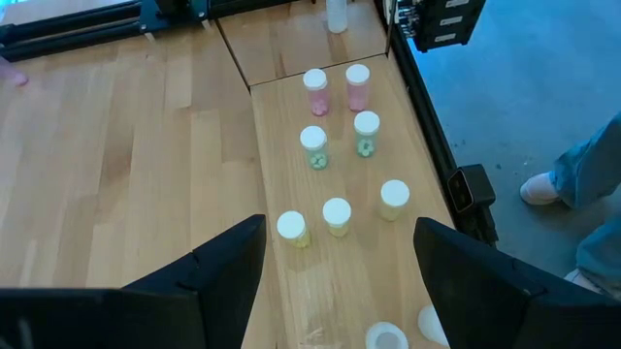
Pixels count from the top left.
### Would the hand remain short of the bottle seen at (367,119) following a 400 mm forward move along its axis? Return a boolean.
False

### How far must the arm move sideways so the gripper is aligned with the pale round cap seen at (292,224)? Reply in plain English.
Laterally, the pale round cap seen at (292,224) lies away from the gripper tips by 30 mm left.

### What distance lies between the white cap seen at (395,190) and the tips of the gripper? Reply in plain English.
The gap between the jaw tips and the white cap seen at (395,190) is about 198 mm.

### For alignment with the bottle seen at (367,119), would you move the gripper left or right? Reply in plain English.
The side of the gripper that the bottle seen at (367,119) is on is the right.

### What distance separates the pale round cap seen at (292,224) from the camera? Reply in plain English.
The camera is separated from the pale round cap seen at (292,224) by 295 mm.

